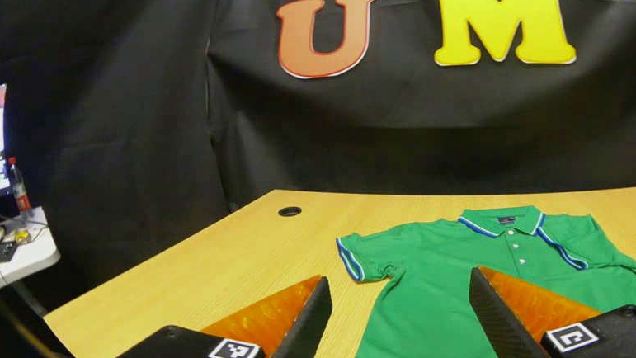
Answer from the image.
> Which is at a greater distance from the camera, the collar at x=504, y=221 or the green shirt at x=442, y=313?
collar
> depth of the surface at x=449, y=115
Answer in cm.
53.0
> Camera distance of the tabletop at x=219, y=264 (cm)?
42.1
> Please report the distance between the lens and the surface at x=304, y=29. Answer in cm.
65.0
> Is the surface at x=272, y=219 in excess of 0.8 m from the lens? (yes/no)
no
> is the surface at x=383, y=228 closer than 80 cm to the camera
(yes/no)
yes
